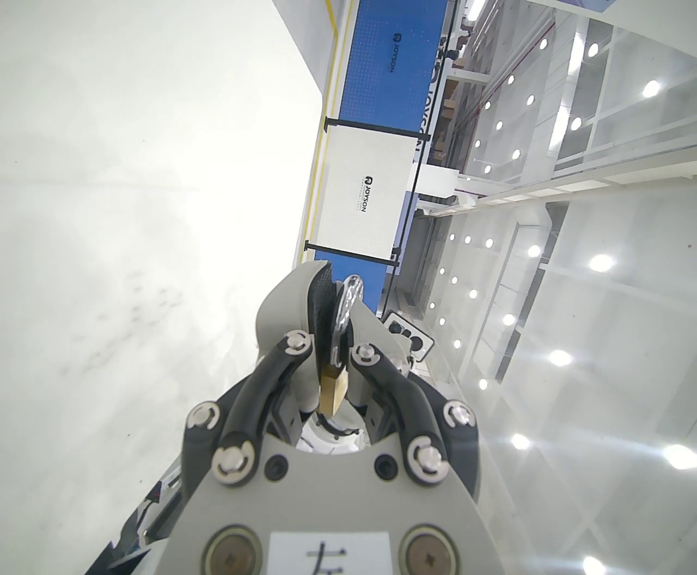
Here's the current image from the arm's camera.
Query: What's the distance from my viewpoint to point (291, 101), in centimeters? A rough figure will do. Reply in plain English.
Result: The range from the camera to point (291, 101) is 39 centimeters.
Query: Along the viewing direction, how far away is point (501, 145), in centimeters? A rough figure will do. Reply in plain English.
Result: Seen from the camera, point (501, 145) lies at a depth of 786 centimeters.
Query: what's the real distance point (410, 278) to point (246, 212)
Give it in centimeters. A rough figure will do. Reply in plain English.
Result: Measured in 3D, the distance from point (410, 278) to point (246, 212) is 1016 centimeters.
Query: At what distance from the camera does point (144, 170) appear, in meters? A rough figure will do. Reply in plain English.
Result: The depth of point (144, 170) is 0.19 meters.
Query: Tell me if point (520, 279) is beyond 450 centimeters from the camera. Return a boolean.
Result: True
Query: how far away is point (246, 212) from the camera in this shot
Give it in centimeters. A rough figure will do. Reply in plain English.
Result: Point (246, 212) sits 36 centimeters from the camera.
